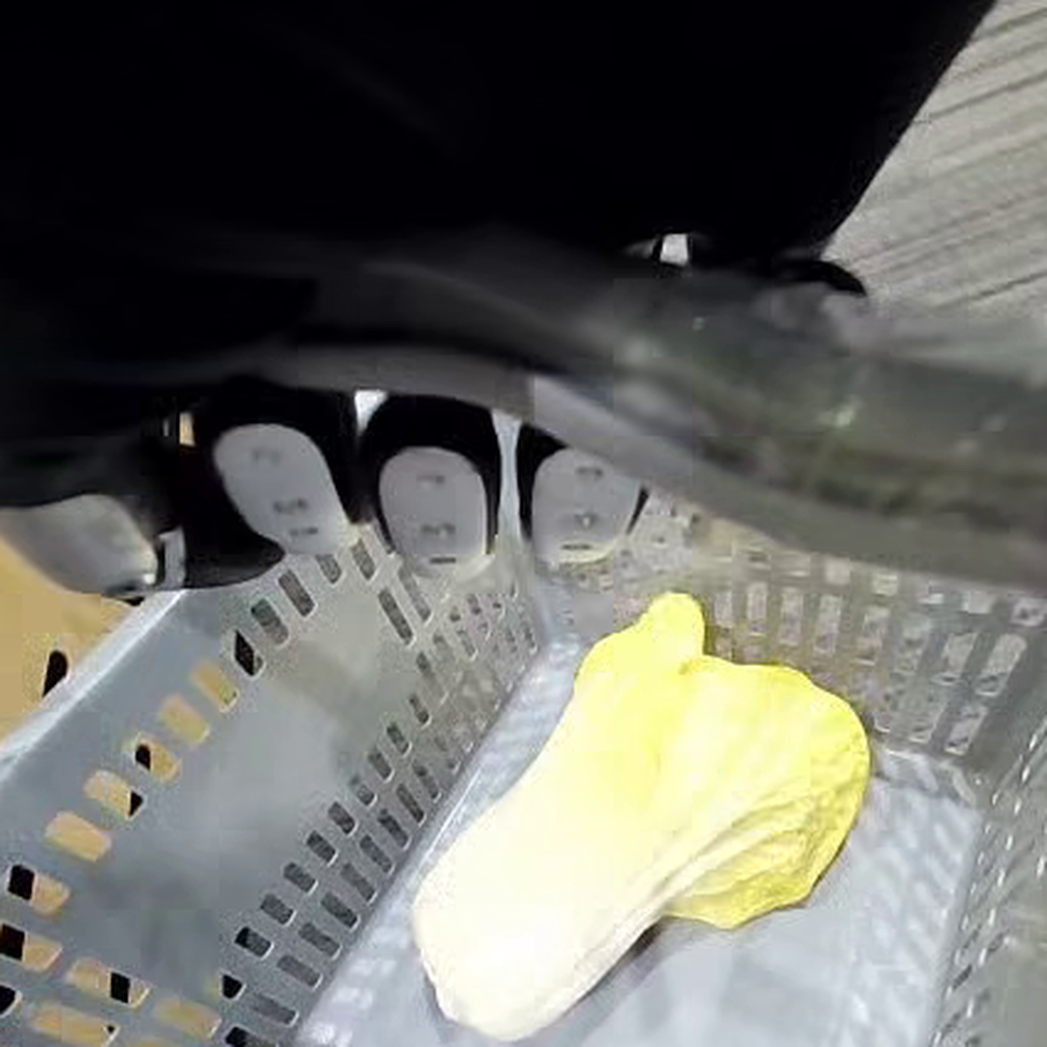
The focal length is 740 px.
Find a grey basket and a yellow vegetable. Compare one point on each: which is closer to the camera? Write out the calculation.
Grey basket: pixel (146, 947), depth ≈ 23.1 cm
Yellow vegetable: pixel (737, 819), depth ≈ 27.3 cm
Depths: 23.1 < 27.3
Answer: grey basket
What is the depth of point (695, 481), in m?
0.062
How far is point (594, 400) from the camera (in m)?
0.062
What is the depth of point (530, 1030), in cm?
26.8
